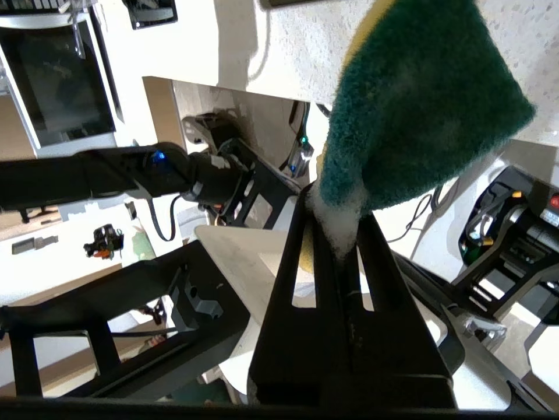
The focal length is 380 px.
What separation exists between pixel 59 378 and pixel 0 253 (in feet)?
3.71

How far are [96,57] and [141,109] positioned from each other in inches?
9.02

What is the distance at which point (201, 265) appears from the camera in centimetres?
29.5

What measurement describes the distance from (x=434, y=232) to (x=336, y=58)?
2.857ft

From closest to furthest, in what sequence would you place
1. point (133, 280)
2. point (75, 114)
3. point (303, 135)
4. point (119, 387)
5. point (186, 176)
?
1. point (119, 387)
2. point (133, 280)
3. point (186, 176)
4. point (75, 114)
5. point (303, 135)

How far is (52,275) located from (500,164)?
3412 mm

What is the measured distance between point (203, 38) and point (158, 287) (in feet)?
1.48

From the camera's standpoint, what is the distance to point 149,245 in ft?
5.58

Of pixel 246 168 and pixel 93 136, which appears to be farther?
pixel 93 136

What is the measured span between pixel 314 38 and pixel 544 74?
0.23 m

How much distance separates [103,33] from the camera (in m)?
1.22

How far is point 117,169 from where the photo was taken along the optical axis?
52.8 cm

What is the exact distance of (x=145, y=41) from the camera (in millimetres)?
881

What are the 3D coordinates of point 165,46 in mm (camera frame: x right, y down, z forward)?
(-232, -333, 771)

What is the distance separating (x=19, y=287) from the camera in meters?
3.04

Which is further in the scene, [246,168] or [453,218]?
[453,218]

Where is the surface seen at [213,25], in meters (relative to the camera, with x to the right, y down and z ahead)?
(-0.098, -0.274, 0.560)

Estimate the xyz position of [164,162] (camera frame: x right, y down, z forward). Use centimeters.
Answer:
(-17.3, -7.2, 57.1)

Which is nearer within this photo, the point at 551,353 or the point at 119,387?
the point at 119,387

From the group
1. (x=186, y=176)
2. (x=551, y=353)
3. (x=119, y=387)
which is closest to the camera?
(x=119, y=387)

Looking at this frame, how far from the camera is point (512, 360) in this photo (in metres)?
1.02

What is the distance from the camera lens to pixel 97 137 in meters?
1.37

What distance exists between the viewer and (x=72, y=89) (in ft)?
4.10
